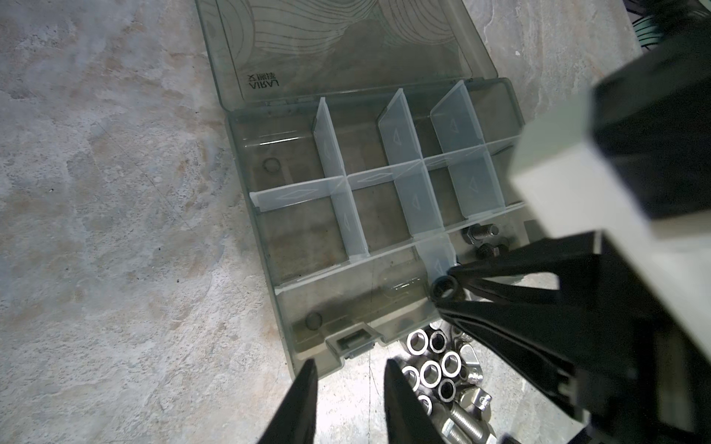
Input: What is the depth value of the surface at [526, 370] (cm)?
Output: around 13.5 cm
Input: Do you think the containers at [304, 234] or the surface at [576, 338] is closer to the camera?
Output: the surface at [576, 338]
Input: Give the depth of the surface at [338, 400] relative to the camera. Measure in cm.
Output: around 22.6 cm
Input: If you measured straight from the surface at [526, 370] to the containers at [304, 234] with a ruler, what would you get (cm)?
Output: around 18.4 cm
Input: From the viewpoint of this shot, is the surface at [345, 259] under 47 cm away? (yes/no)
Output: yes
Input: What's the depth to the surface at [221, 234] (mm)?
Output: around 219 mm
